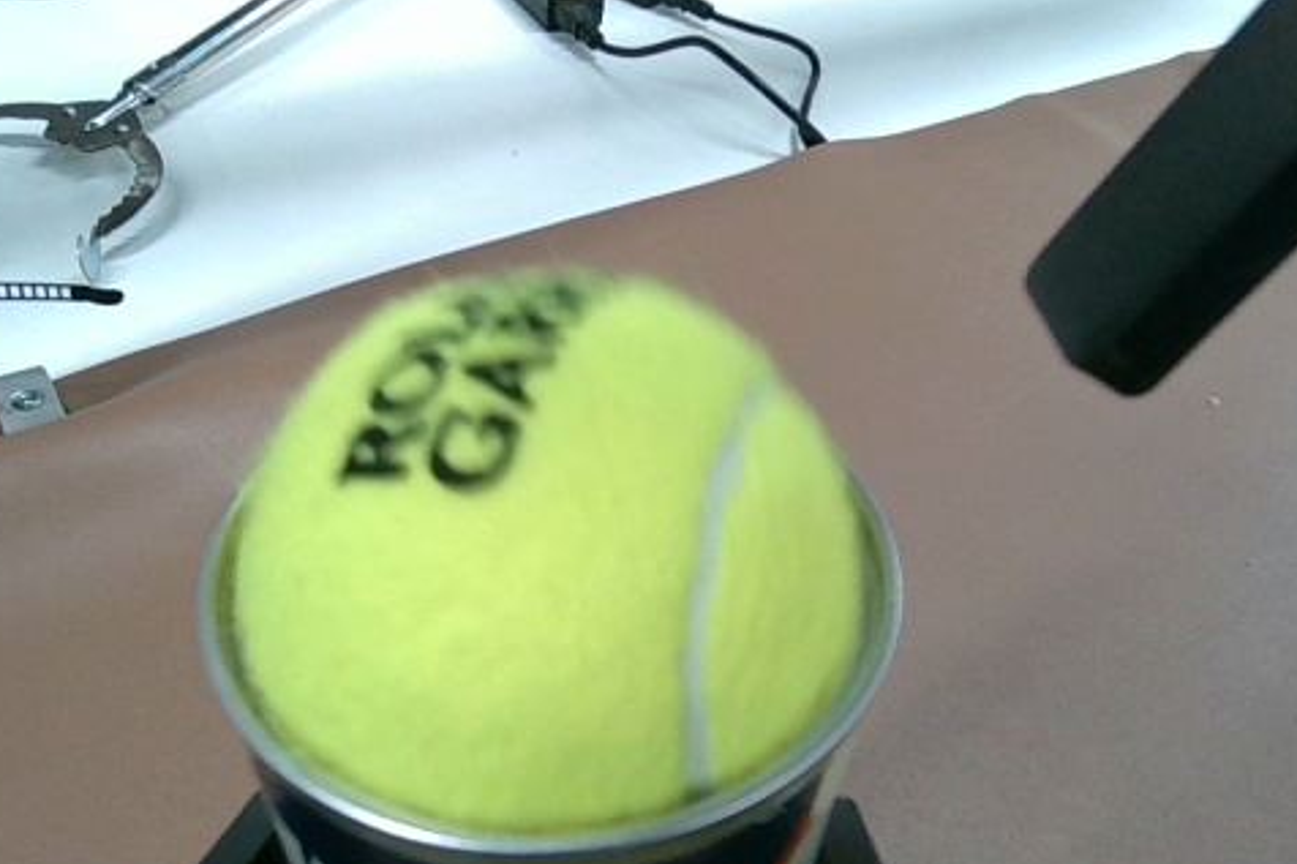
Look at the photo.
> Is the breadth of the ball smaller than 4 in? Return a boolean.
True
